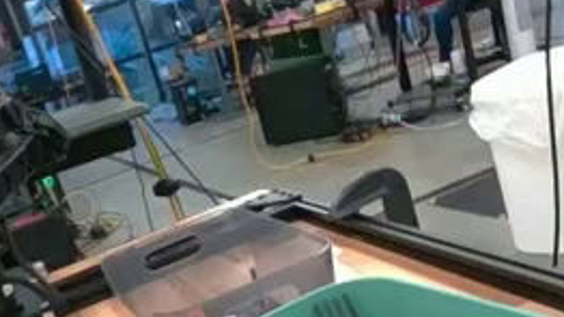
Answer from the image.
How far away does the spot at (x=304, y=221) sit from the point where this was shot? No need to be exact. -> Roughly 32 inches.
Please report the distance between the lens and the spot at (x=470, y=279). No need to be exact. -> Roughly 22 inches.
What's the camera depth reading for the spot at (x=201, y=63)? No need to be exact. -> Roughly 214 inches.
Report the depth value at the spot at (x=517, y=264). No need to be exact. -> Roughly 22 inches.
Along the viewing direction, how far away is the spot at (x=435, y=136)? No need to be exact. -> Roughly 183 inches.
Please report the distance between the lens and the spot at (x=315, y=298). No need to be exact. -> Roughly 17 inches.
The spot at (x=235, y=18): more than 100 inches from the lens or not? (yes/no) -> Yes.
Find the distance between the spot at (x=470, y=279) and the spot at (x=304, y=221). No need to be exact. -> Roughly 11 inches.
